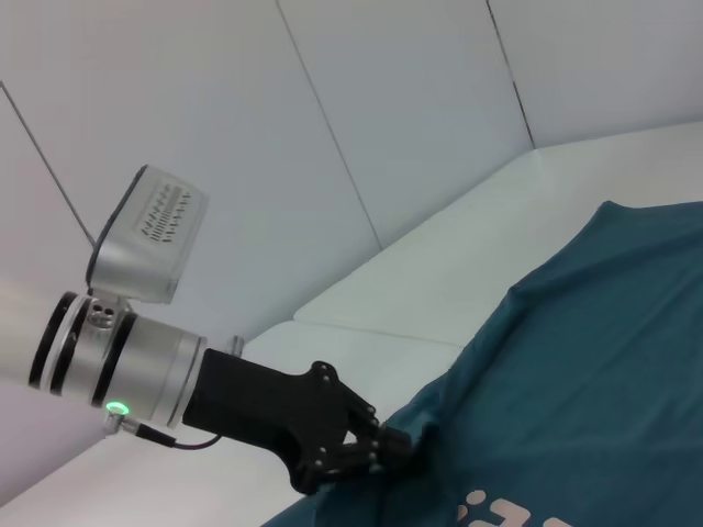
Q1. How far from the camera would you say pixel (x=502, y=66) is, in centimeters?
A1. ~117.8 cm

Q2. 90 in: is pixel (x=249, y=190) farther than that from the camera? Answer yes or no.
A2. No

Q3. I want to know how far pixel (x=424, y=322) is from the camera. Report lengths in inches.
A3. ~29.3 in

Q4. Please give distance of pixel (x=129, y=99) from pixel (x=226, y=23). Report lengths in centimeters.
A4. ~17.1 cm

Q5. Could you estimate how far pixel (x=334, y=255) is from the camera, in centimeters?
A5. ~102.0 cm

